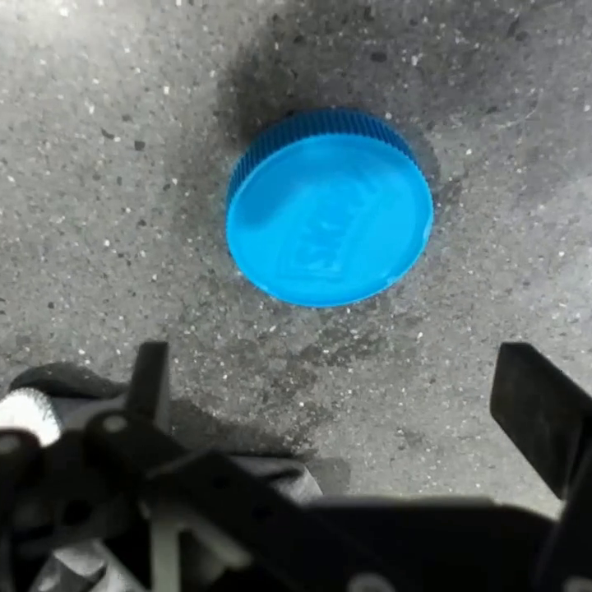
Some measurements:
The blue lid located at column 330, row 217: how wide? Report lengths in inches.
~2.8 inches
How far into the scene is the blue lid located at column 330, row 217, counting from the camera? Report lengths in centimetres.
~20.9 centimetres
